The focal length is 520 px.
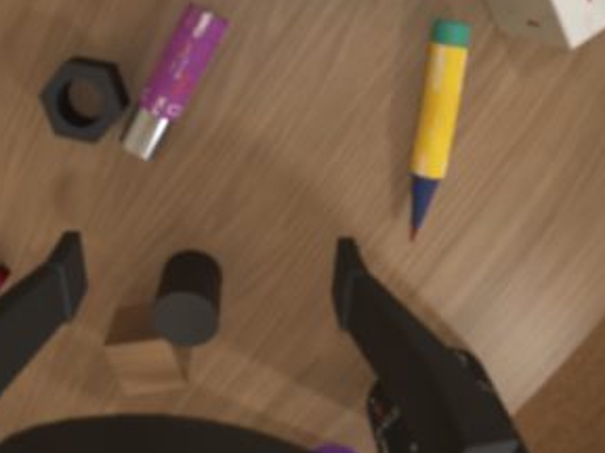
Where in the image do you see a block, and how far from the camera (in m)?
(143, 353), 0.232 m

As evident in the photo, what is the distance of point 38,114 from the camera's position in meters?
0.208

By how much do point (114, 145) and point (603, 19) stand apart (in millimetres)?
206

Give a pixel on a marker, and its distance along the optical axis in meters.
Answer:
[437, 114], 0.212 meters

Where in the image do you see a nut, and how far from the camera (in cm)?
(64,108), 19.9 cm

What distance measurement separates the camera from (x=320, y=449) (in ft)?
1.035

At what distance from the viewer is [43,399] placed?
0.931 ft

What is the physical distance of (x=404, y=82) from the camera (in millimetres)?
220

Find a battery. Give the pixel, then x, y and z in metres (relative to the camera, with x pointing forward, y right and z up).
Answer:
(173,80), at (0.192, -0.049, 0.056)

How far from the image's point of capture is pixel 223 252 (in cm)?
24.8

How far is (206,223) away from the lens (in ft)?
0.788

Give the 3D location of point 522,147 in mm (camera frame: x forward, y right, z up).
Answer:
(240, 108, 36)

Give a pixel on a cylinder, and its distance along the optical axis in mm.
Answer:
(188, 298), 214 mm

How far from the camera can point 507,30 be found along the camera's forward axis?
0.672 ft

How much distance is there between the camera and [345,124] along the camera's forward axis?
0.226 meters

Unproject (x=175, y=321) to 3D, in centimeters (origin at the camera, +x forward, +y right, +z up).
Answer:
(21.9, -5.4, -4.2)
